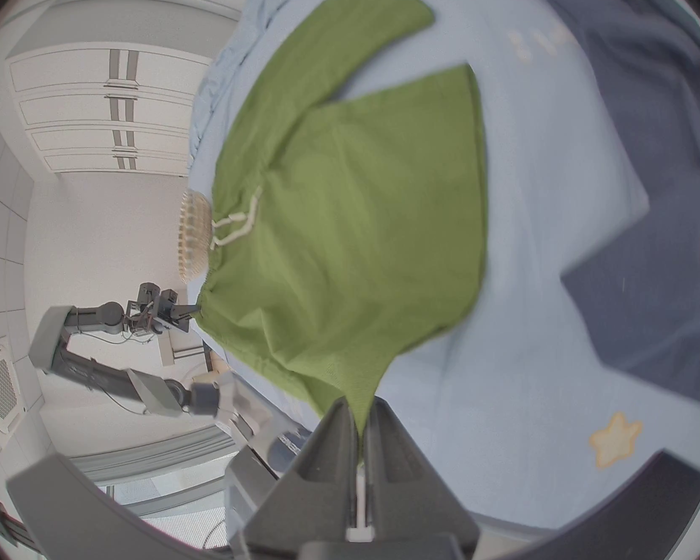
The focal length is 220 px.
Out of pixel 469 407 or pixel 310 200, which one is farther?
pixel 310 200

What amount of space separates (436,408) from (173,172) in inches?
113.12

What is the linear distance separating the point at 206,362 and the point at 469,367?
4131 mm

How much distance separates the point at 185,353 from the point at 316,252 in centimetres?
390.3

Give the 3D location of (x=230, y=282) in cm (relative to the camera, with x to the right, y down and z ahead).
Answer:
(-20.5, 0.4, 34.8)

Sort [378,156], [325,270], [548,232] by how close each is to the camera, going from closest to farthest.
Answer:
[548,232] < [378,156] < [325,270]

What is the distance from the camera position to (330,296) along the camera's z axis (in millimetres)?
185

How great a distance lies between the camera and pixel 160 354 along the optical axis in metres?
2.474

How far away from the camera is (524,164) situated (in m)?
0.091

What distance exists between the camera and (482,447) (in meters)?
0.111

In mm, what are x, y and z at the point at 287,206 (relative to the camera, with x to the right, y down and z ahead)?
(-67, -79, 226)

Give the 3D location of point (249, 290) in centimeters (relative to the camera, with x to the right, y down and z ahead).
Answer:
(-14.3, 1.4, 29.4)

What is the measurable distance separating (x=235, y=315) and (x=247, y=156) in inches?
9.39

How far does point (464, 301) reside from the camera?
117mm

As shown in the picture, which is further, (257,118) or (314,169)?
(257,118)

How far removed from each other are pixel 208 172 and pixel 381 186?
73.5 cm

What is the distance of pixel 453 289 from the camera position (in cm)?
12.1

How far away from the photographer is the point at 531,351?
9.5cm

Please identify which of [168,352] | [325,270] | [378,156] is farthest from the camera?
[168,352]

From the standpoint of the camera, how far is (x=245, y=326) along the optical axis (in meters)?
0.282

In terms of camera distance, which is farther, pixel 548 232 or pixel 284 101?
pixel 284 101

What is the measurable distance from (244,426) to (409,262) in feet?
1.468

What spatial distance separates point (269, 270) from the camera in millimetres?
255
